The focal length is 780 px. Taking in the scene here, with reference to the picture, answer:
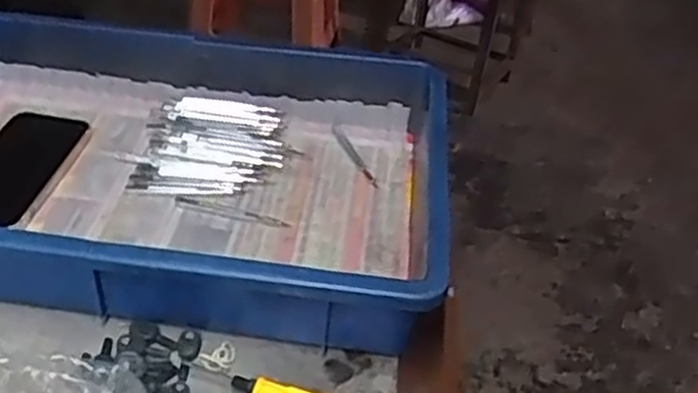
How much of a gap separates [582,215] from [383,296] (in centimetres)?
118.4

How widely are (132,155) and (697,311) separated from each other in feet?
3.51

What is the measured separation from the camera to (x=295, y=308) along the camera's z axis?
0.48 metres

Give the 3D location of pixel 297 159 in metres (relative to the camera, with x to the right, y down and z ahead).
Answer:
(-0.044, -0.032, 0.660)

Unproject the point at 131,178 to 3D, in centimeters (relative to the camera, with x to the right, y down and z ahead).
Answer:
(-17.6, -1.5, 61.9)

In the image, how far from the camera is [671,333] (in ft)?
4.37

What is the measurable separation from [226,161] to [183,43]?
0.12 metres

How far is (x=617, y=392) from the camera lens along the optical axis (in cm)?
125.7

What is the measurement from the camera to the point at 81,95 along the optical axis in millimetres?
707

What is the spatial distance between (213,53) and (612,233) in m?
1.07

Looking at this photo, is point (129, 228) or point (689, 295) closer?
point (129, 228)

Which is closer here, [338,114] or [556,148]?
[338,114]

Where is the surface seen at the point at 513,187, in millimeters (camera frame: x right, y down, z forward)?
(336, -21, 1627)

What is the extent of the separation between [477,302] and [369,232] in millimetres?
848

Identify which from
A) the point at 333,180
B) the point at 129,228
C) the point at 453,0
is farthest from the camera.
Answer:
the point at 453,0

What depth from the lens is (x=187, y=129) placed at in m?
0.66

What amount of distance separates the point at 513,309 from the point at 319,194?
33.31 inches

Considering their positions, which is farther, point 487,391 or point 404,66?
point 487,391

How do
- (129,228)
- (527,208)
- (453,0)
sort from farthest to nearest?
1. (453,0)
2. (527,208)
3. (129,228)

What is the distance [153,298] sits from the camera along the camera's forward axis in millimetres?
496

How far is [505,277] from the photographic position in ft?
4.76

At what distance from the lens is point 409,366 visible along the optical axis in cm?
51.3

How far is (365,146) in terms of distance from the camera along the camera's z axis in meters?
0.68
